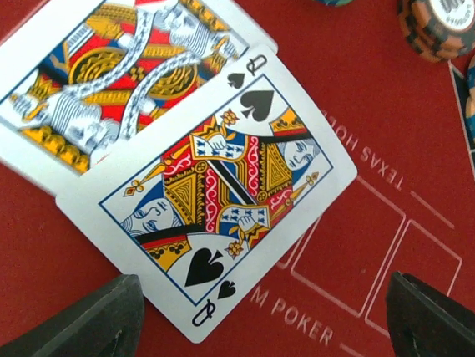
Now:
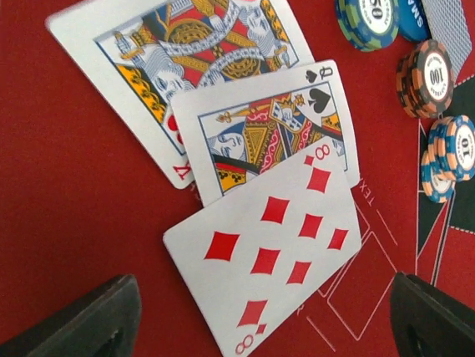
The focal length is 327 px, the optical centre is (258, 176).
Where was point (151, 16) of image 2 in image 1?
[47, 62]
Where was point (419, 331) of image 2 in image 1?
on the gripper
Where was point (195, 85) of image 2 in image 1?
[120, 120]
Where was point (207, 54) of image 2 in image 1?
[124, 82]
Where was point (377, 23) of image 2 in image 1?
out of view
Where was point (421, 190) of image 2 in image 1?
out of view
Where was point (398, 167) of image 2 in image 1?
[431, 130]
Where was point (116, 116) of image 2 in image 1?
[35, 184]
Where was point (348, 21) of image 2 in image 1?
out of view
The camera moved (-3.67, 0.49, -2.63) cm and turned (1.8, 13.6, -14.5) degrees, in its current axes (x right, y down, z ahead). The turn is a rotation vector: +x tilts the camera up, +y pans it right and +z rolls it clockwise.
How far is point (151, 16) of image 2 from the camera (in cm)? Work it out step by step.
Match in image 1: (47, 62)
Lens distortion: small
Without the rotation = (47, 62) rotated by (-1.8, -13.6, 14.5) degrees = (-35, -17)
Disparity in x = -35 − 151 = -186 px
Pixels from centre = -35 − 258 = -293 px
Depth = (focal length × move right − pixels from centre × move ahead) / disparity = (327 × (-3.67) − (-293) × (-2.63)) / (-186) = (-1200.09 − 770.59) / (-186) = -1970.68 / (-186) = 10.6 cm
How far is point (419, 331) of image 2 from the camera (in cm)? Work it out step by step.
Match in image 1: it moves with the camera, so can't triangulate
Depth ≈ 7.8 cm
